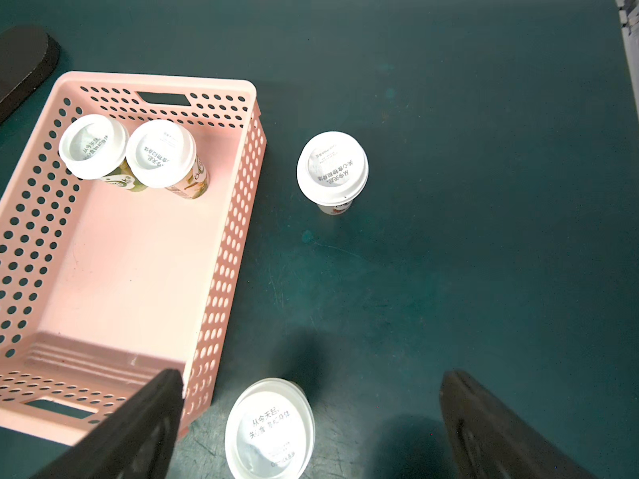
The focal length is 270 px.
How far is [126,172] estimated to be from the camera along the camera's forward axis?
0.310 metres

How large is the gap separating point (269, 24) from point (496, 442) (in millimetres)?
534

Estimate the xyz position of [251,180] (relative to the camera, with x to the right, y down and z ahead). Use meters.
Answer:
(-0.083, -0.068, 0.323)

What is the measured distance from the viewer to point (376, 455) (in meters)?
0.272

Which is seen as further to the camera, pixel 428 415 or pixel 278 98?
pixel 278 98

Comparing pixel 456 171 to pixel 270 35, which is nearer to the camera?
pixel 456 171

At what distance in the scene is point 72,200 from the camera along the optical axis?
1.110ft

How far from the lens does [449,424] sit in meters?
0.095

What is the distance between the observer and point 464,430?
0.284ft

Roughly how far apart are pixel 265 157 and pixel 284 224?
97 mm

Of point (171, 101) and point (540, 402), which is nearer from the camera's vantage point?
point (540, 402)

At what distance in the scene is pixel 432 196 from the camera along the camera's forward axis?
0.339 m

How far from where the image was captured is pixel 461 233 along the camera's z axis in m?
0.326

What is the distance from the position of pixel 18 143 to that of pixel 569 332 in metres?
0.776

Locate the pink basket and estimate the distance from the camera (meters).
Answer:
(130, 265), 0.330 meters

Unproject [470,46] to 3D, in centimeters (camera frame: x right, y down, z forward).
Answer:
(21.5, -25.9, 39.4)

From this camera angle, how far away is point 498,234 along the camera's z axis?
323 mm
